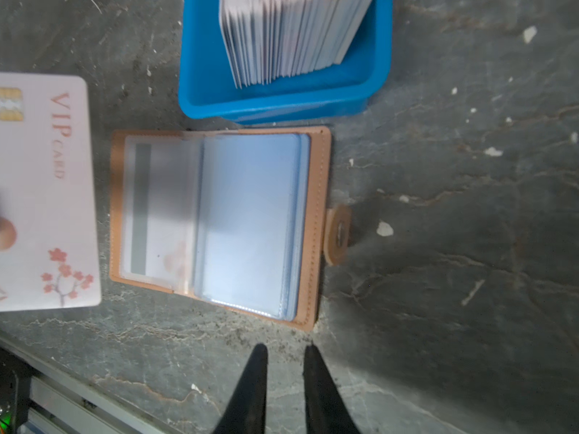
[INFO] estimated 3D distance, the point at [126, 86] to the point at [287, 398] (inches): 10
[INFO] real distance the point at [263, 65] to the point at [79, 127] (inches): 4
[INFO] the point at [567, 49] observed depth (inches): 4
